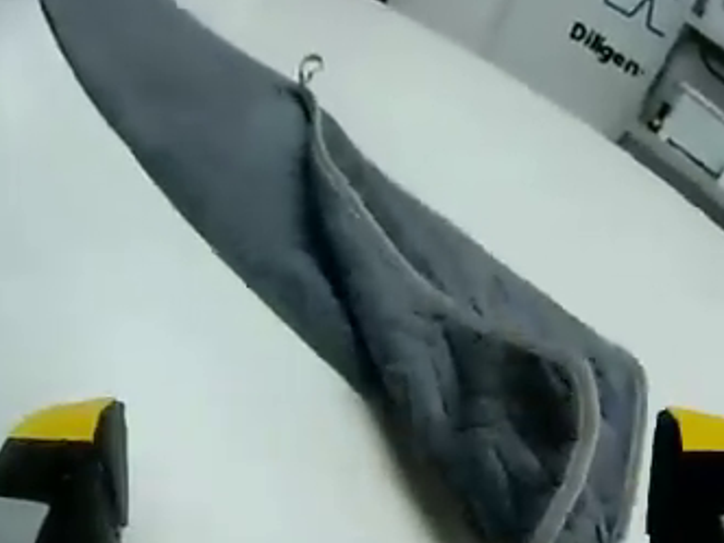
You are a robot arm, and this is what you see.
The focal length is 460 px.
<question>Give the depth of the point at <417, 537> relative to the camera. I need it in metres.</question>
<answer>Around 0.161m.</answer>
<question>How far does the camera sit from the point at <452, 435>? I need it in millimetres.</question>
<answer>About 177mm from the camera.</answer>
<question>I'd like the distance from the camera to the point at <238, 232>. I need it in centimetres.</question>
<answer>The camera is 24.1cm from the point at <238, 232>.</answer>
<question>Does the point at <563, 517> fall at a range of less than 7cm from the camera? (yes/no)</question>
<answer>no</answer>
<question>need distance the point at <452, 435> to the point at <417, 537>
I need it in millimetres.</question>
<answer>Around 45mm, point to point.</answer>
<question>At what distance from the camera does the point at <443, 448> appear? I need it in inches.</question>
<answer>That's 6.9in.</answer>
